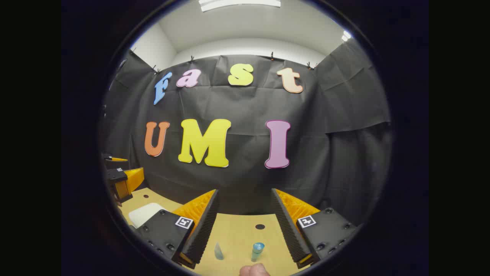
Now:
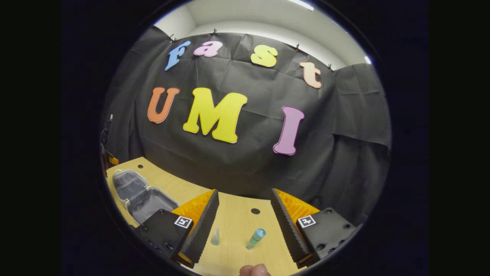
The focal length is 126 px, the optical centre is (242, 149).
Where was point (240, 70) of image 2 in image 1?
[221, 95]
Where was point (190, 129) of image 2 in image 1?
[184, 159]
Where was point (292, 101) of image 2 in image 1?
[275, 113]
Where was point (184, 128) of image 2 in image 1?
[179, 159]
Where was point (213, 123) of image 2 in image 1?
[203, 151]
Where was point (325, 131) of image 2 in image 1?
[317, 133]
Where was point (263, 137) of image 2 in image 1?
[253, 156]
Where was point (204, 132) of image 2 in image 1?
[198, 161]
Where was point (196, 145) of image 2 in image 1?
[192, 174]
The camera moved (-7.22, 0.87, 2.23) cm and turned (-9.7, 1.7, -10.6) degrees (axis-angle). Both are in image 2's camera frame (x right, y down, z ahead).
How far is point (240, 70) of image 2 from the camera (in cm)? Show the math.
Same point in image 1: (221, 95)
Lens distortion: too large to triangulate
Depth ≈ 66.7 cm
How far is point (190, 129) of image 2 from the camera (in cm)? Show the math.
Same point in image 1: (184, 159)
Lens distortion: too large to triangulate
Depth ≈ 72.6 cm
